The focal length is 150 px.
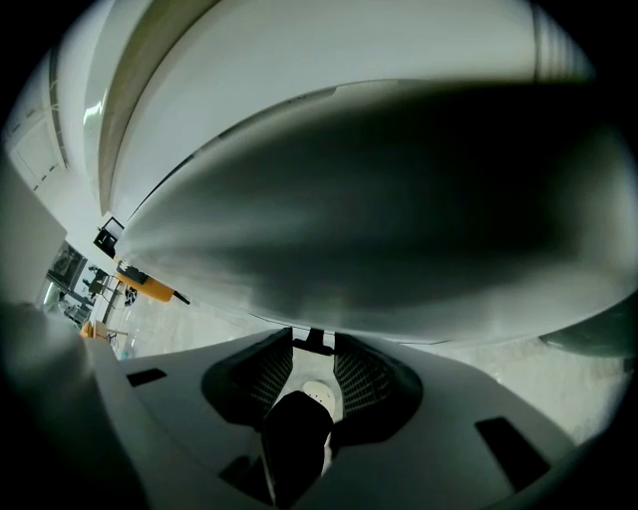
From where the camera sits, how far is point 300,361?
0.545 m

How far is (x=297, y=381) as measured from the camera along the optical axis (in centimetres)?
49.5

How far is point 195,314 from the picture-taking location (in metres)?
0.836

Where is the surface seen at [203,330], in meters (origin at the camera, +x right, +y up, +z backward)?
(-0.706, -0.463, -0.751)

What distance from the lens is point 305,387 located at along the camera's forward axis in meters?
0.460

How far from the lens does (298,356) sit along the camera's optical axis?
559 millimetres

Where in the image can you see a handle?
(313, 339)

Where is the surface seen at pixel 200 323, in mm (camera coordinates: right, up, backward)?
(-754, -437, -785)

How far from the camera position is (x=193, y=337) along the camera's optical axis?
2.444 feet

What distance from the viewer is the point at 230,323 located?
0.724 m

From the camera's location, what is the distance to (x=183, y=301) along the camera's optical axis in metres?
0.894
